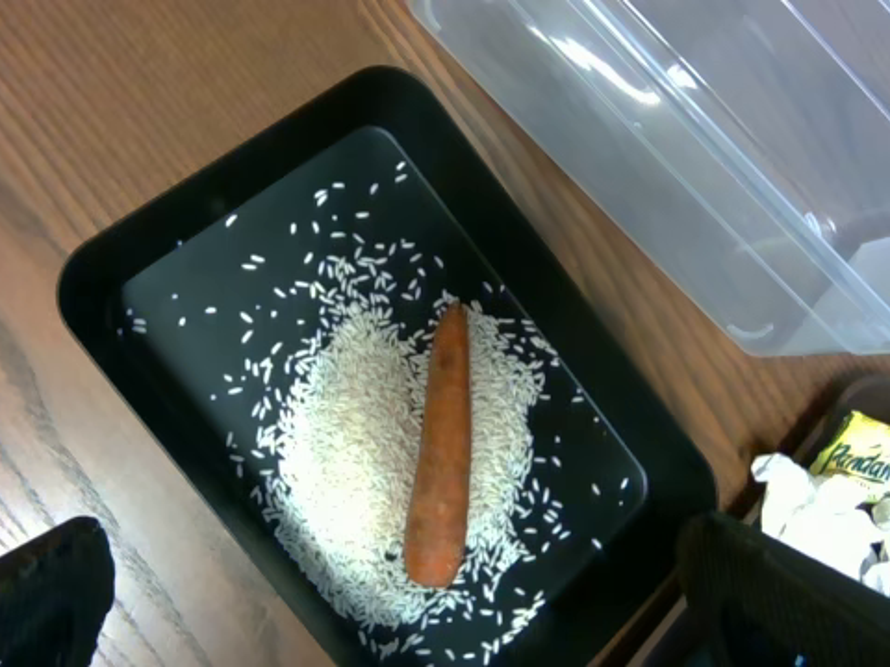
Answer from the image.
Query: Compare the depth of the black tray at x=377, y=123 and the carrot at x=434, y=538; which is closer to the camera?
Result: The carrot
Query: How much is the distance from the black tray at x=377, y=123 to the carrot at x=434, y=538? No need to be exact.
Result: 0.20 m
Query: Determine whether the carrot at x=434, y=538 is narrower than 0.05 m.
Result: Yes
